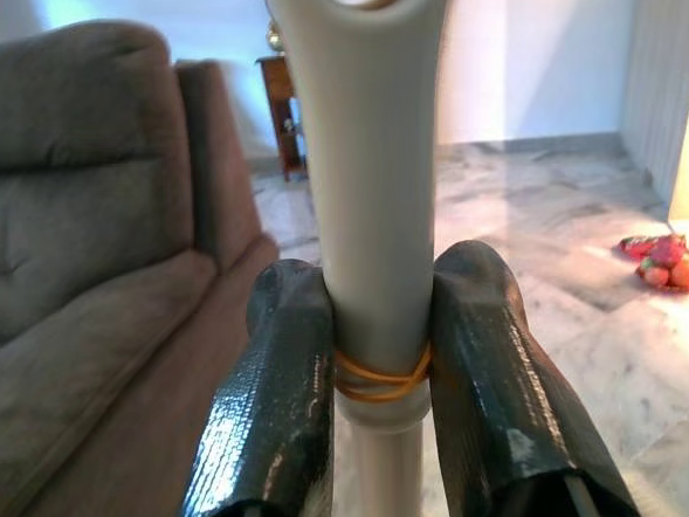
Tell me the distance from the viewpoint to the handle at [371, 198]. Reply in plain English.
In this image, the depth of the handle at [371, 198] is roughly 7.2 cm.
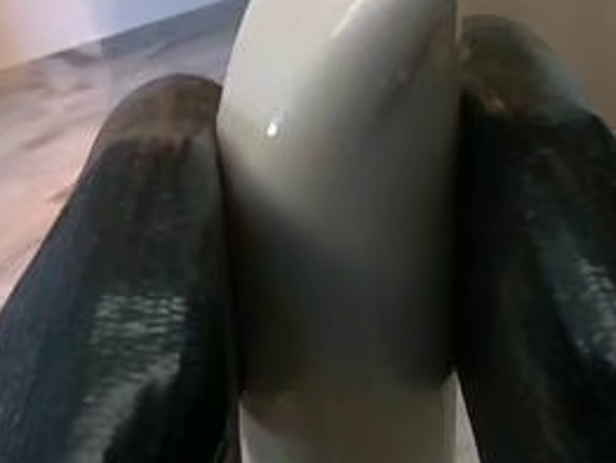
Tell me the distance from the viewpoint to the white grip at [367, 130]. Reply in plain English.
In this image, the depth of the white grip at [367, 130] is roughly 6.8 cm.
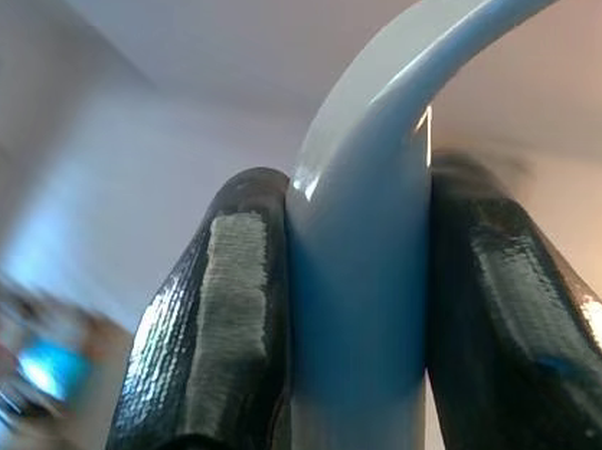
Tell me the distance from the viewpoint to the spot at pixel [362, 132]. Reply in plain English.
In this image, the depth of the spot at pixel [362, 132] is roughly 7.4 cm.
